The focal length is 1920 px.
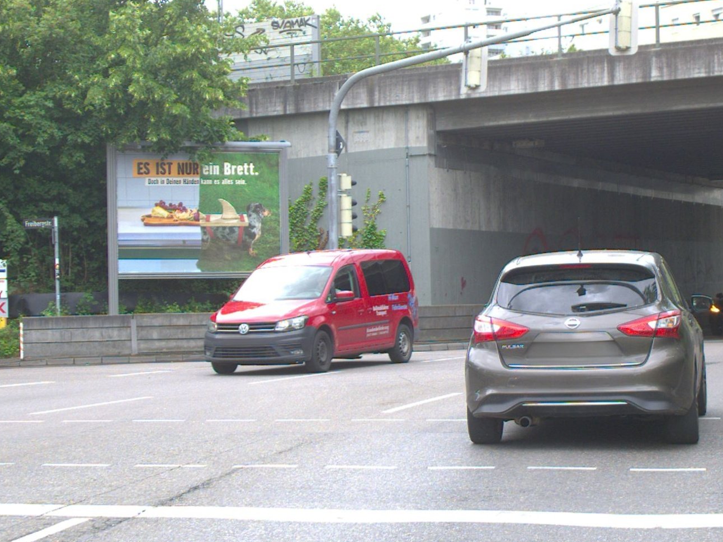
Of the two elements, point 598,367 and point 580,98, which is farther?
point 580,98

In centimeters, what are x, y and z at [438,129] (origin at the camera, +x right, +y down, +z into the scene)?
(179, -326, 4435)

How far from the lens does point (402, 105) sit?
44550 millimetres

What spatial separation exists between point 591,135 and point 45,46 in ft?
47.1

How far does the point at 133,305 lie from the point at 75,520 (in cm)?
2876

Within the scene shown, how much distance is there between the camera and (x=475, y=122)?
4443 cm

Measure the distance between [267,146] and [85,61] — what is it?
13.8 ft

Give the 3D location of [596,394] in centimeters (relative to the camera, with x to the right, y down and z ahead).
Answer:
(169, 88, 1380)

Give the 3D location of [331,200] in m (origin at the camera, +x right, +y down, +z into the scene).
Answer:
(-0.70, -1.66, 45.57)

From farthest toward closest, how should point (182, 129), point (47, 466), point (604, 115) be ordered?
1. point (604, 115)
2. point (182, 129)
3. point (47, 466)

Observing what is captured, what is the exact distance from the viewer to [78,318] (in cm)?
3647

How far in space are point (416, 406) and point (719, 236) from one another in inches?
1725

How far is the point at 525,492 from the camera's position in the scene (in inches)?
477

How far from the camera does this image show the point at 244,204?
40.4 m

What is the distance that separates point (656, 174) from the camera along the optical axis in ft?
187

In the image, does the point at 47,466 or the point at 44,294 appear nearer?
the point at 47,466

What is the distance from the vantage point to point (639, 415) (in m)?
13.8

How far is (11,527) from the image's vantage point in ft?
34.4

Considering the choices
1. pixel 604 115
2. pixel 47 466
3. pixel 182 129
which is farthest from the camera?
pixel 604 115

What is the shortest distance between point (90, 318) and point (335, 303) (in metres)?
9.76

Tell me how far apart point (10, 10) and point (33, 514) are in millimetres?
29547

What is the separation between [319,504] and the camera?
1153 cm

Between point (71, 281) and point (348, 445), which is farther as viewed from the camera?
point (71, 281)
